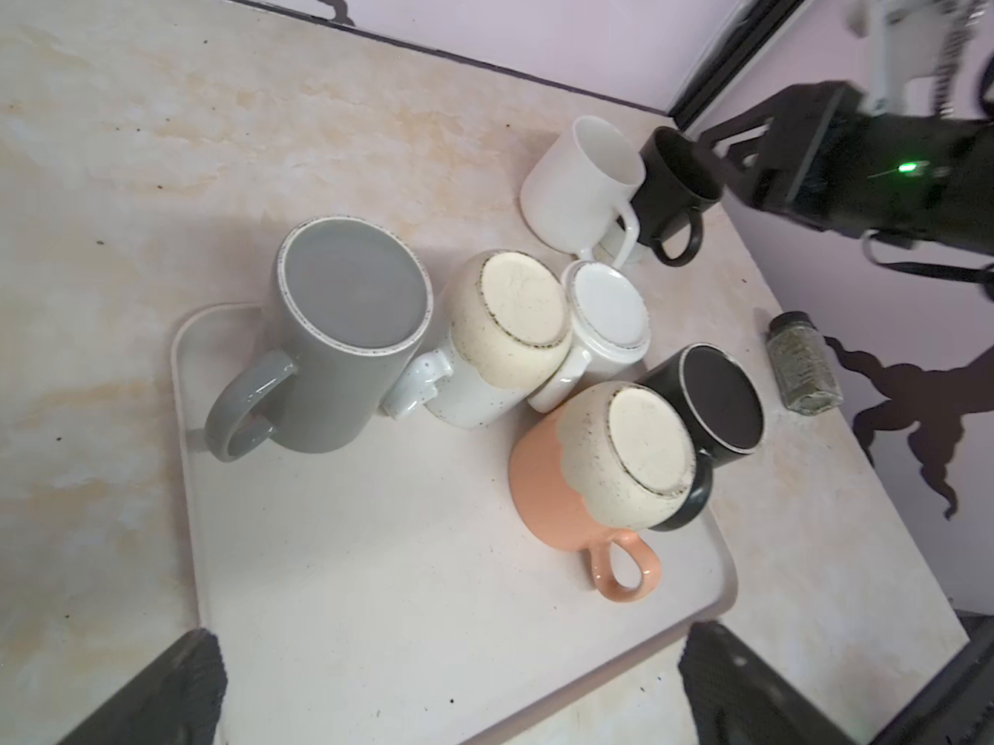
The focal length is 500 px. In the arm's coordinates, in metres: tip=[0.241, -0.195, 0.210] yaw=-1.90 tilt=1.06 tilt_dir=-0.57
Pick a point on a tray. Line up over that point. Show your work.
Tray: pixel (410, 630)
Spot straight below the gripper: (288, 689)
Error right in the image ~ 0.065 m
Error up in the image ~ 0.027 m
Image right, in the arm's axes = (cos(yaw), sin(yaw)) = (cos(-1.90), sin(-1.90)) = (-0.323, -0.946)
Image up, in the arm's axes = (-sin(yaw), cos(yaw)) = (0.946, -0.323)
Move = error right * image right + error up * image up = 0.065 * (-0.323, -0.946) + 0.027 * (0.946, -0.323) = (0.005, -0.070) m
New position = tip + move = (0.241, -0.195) + (0.005, -0.070) = (0.246, -0.265) m
Length of the move = sqrt(0.005**2 + (-0.070)**2) = 0.070 m
Lined up before moving (within 0.02 m)? 0.070 >= 0.02, so no
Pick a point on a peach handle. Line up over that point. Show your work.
Peach handle: pixel (623, 537)
Spot straight below the gripper: (288, 689)
Error right in the image ~ 0.188 m
Error up in the image ~ 0.076 m
Image right, in the arm's axes = (cos(yaw), sin(yaw)) = (cos(-1.90), sin(-1.90)) = (-0.323, -0.946)
Image up, in the arm's axes = (-sin(yaw), cos(yaw)) = (0.946, -0.323)
Move = error right * image right + error up * image up = 0.188 * (-0.323, -0.946) + 0.076 * (0.946, -0.323) = (0.011, -0.202) m
New position = tip + move = (0.241, -0.195) + (0.011, -0.202) = (0.252, -0.397) m
Length of the move = sqrt(0.011**2 + (-0.202)**2) = 0.202 m
Lined up before moving (within 0.02 m)? 0.202 >= 0.02, so no
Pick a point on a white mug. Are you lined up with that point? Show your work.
White mug: pixel (578, 188)
Spot straight below the gripper: (288, 689)
Error right in the image ~ 0.186 m
Error up in the image ~ 0.356 m
Image right, in the arm's axes = (cos(yaw), sin(yaw)) = (cos(-1.90), sin(-1.90)) = (-0.323, -0.946)
Image up, in the arm's axes = (-sin(yaw), cos(yaw)) = (0.946, -0.323)
Move = error right * image right + error up * image up = 0.186 * (-0.323, -0.946) + 0.356 * (0.946, -0.323) = (0.277, -0.291) m
New position = tip + move = (0.241, -0.195) + (0.277, -0.291) = (0.518, -0.486) m
Length of the move = sqrt(0.277**2 + (-0.291)**2) = 0.402 m
Lined up (within 0.02 m)? 0.402 >= 0.02, so no
